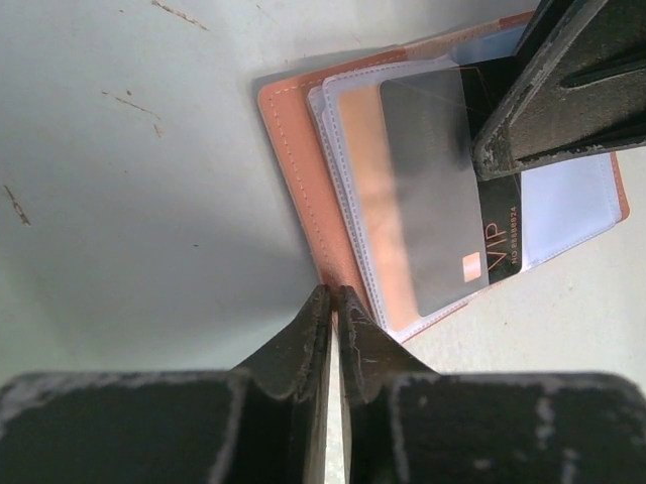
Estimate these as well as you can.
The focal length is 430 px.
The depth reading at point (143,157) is 12.4 centimeters.
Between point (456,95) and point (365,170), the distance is 4.4 centimeters.
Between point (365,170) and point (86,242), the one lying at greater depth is point (365,170).
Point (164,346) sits 13.3 centimeters from the camera.
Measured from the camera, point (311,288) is 15.1 centimeters away.
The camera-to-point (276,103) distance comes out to 13.4 centimeters.
